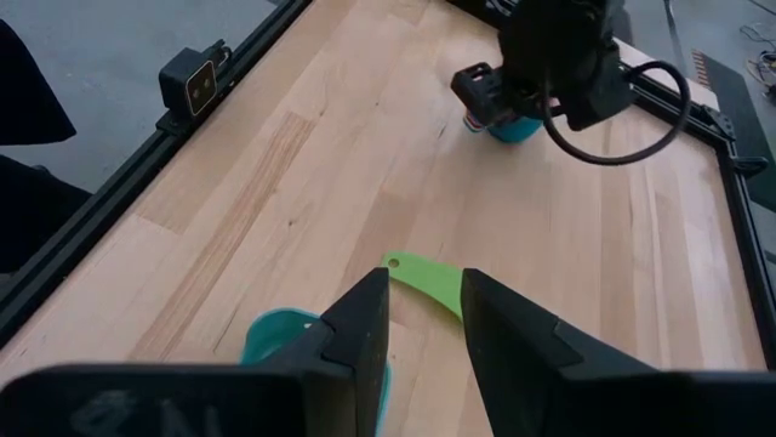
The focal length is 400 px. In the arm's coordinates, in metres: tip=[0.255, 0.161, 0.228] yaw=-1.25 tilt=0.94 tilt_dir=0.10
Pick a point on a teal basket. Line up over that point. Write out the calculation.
Teal basket: pixel (281, 323)
Spot straight below the gripper: (306, 395)
Error right in the image ≈ -0.028 m
Error up in the image ≈ 0.041 m
Image right, in the arm's axes = (cos(yaw), sin(yaw)) = (cos(-1.25), sin(-1.25)) = (0.315, -0.949)
Image up, in the arm's axes = (-sin(yaw), cos(yaw)) = (0.949, 0.315)
Move = error right × image right + error up × image up = -0.028 × (0.315, -0.949) + 0.041 × (0.949, 0.315) = (0.030, 0.039) m
Goal = tip + move = (0.255, 0.161) + (0.030, 0.039) = (0.285, 0.200) m
Length of the move = √(0.030² + 0.039²) = 0.049 m
Lined up to begin with (within 0.02 m)? 0.049 ≥ 0.02, so no
